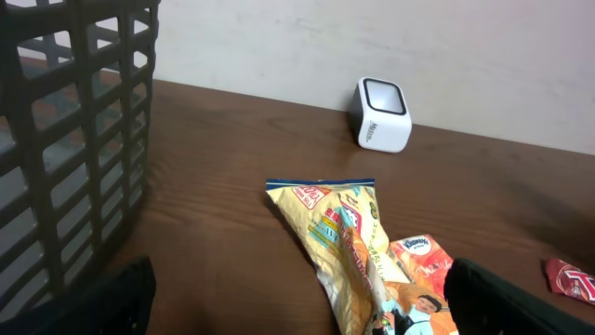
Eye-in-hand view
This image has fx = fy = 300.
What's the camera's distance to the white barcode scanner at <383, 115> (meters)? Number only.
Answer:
0.493
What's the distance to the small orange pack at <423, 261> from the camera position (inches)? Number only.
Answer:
11.7
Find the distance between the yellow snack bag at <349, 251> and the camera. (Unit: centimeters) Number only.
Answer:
25.3
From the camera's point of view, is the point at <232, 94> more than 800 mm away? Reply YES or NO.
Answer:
NO
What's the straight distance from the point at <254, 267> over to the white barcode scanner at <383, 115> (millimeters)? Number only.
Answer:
329
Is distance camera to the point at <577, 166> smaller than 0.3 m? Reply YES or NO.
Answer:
NO
